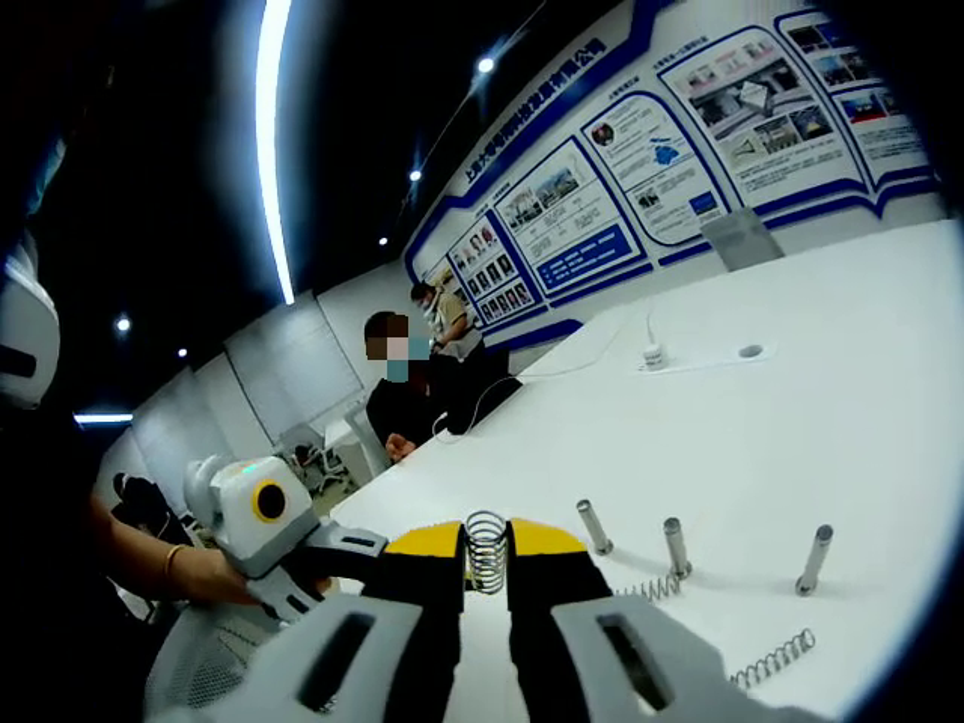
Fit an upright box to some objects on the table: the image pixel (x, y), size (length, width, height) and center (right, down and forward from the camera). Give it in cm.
silver metal pin: [681, 567], [1.3, 0.7, 5.6], [12.7, 12.4, 14.8] cm
silver metal pin: [601, 543], [1.4, 1.0, 5.4], [9.2, 13.5, 21.8] cm

